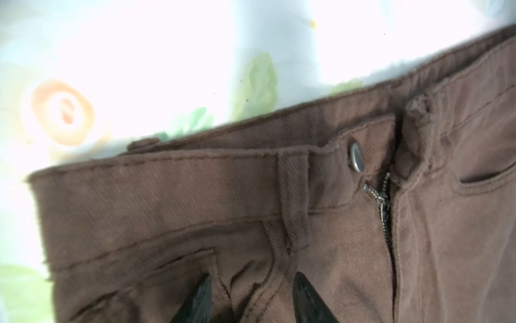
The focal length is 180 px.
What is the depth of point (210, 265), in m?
0.091
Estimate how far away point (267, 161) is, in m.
0.095
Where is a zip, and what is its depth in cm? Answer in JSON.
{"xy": [382, 201], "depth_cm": 12.4}
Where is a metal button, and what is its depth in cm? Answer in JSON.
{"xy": [357, 161], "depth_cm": 11.2}
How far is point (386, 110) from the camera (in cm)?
12.4
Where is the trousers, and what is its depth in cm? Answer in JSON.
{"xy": [279, 223], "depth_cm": 10.0}
